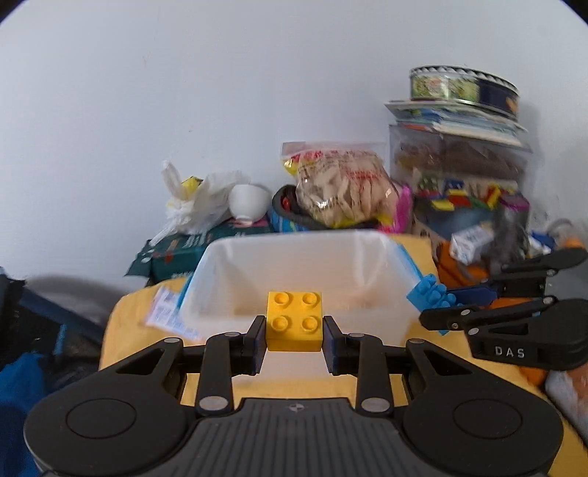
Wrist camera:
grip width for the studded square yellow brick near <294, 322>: 2.8 cm
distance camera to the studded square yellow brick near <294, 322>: 13.6 cm
